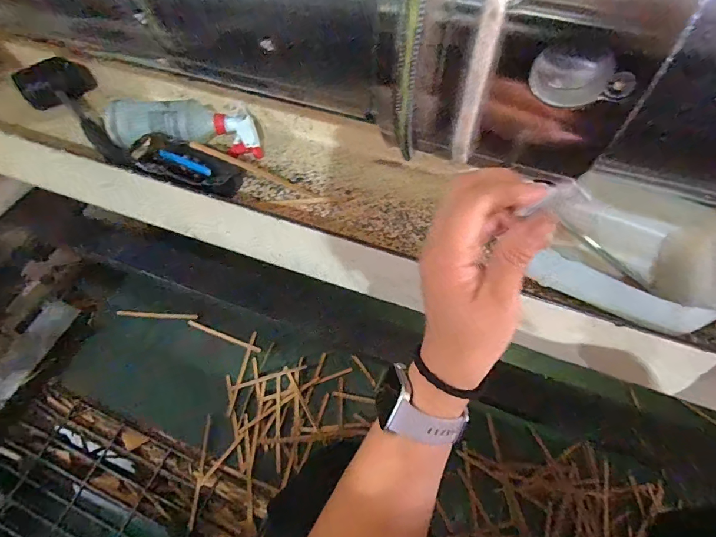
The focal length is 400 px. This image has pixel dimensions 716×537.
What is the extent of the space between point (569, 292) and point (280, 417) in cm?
58.5

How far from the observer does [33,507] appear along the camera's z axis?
2.418 ft

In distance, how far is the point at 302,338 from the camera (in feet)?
2.861

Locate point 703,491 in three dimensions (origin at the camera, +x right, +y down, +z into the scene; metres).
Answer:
(0.591, 0.382, 0.689)

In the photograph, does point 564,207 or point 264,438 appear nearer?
point 564,207

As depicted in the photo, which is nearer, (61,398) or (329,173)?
(329,173)

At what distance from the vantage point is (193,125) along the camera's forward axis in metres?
0.603

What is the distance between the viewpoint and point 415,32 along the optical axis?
0.196 meters

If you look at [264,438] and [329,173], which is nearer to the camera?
[329,173]

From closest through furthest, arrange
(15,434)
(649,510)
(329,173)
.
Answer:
(329,173), (649,510), (15,434)

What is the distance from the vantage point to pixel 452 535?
68.1cm

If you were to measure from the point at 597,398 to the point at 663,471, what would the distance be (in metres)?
0.148

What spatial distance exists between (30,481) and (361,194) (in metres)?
0.812

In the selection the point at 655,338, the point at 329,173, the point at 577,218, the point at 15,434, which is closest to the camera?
the point at 655,338

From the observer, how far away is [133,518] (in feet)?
2.328

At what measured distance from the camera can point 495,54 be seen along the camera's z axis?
7.83 inches

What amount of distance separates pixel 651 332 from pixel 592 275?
81 mm

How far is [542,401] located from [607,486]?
171mm

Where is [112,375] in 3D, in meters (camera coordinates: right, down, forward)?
(-0.518, 0.227, 0.851)

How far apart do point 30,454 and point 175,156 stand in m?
0.663

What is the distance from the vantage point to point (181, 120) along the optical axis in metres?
0.585

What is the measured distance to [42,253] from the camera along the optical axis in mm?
865

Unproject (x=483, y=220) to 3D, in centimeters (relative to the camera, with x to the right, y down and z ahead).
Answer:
(6.7, -2.6, 21.6)
